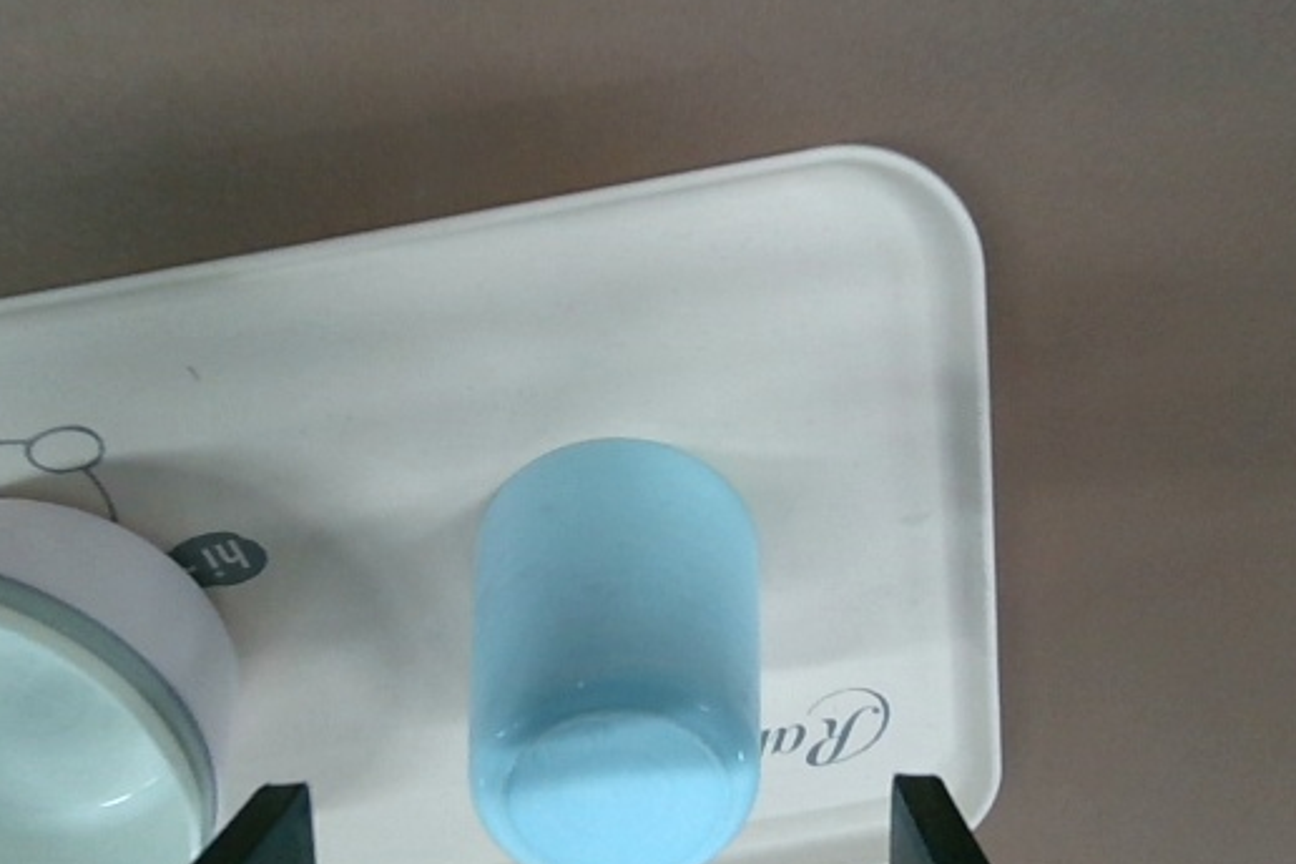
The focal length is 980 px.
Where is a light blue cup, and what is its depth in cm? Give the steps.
Position in the image: (619, 591)
Endpoints: (473, 664), (757, 664)
Span in the image = 757 − 473 = 284 px
Actual span ≈ 5.9 cm
Distance from the camera = focal length × actual span / span in the image = 980 × 5.9 / 284 = 20.4 cm
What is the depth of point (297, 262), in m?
0.223
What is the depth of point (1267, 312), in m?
0.244
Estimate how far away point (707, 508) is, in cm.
23.6
